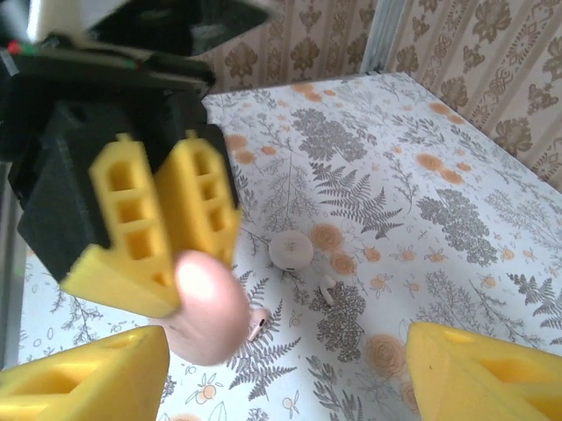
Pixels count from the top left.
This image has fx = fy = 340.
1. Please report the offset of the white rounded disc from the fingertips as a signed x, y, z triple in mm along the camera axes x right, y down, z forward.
(8, 7, 280)
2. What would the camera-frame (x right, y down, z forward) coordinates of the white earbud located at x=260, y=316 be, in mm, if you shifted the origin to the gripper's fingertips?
(-24, 68, 241)
